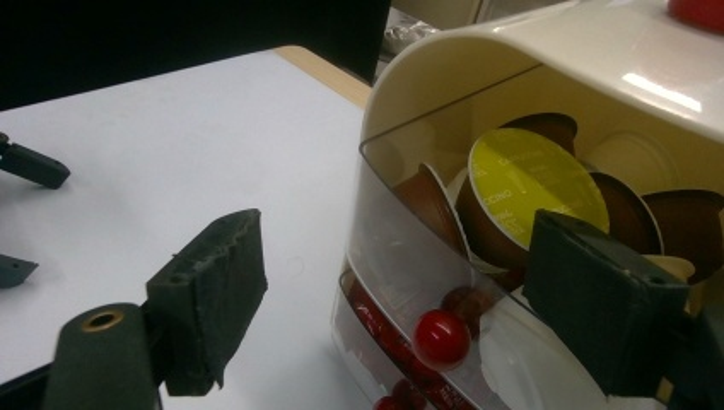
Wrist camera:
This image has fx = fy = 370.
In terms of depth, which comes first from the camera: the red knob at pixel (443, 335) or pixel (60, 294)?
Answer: red knob at pixel (443, 335)
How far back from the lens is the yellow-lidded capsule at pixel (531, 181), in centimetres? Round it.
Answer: 11
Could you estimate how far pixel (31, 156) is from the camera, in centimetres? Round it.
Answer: 28
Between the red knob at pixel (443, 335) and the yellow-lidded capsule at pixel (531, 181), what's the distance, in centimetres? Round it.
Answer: 6
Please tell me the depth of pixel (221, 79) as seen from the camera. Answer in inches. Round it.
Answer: 18
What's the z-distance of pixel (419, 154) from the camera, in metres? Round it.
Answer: 0.15
